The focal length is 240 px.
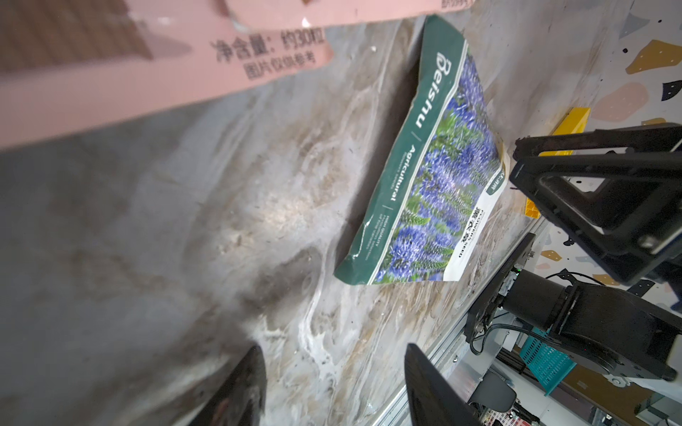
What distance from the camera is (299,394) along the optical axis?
0.12 meters

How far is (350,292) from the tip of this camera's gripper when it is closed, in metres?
0.03

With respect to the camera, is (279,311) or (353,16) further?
(279,311)

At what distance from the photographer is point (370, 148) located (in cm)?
9.6

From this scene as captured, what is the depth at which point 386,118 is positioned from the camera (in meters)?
0.10

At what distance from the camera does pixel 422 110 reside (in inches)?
3.76

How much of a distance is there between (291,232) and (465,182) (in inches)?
4.66

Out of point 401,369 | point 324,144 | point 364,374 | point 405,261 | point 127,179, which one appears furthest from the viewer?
point 401,369

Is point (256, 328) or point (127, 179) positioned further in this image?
point (256, 328)

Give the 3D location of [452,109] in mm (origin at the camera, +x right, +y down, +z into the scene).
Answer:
(53, -48, 108)

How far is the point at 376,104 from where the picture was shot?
90 mm

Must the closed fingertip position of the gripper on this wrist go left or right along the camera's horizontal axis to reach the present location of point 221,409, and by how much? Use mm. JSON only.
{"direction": "left", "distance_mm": 31}

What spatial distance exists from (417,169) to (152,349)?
0.11 meters

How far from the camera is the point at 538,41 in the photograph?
0.17 meters

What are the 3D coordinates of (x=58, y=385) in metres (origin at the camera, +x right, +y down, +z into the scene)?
(-0.065, 0.036, 0.056)

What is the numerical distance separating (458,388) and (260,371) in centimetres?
49.2

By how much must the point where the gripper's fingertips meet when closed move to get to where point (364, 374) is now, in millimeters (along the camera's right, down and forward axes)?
(19, 48, 69)

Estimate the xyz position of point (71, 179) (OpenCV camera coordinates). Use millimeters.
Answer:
(-51, -8, 46)

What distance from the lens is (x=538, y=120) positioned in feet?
0.75

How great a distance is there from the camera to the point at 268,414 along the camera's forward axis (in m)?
0.11

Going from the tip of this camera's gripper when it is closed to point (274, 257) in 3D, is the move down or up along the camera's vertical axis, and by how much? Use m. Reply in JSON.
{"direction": "up", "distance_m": 0.039}

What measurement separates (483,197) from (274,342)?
0.17 meters

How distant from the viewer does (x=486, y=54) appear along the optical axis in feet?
0.42

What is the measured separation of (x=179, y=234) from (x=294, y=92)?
0.156ft

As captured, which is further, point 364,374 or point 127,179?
point 364,374

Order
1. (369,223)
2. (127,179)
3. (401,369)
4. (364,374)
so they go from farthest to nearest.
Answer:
(401,369), (364,374), (369,223), (127,179)

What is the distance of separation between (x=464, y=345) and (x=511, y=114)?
290mm
